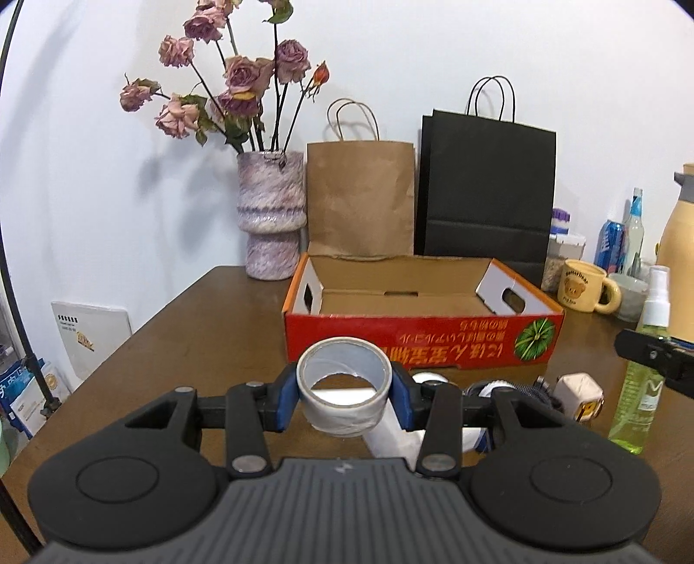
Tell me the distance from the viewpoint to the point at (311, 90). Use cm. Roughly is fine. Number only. 38
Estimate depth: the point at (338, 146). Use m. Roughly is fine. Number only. 0.57
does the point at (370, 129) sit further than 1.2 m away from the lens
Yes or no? no
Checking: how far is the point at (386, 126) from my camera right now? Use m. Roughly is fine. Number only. 0.59
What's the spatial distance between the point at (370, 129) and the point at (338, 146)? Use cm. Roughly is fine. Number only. 9
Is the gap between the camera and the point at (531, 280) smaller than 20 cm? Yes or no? no
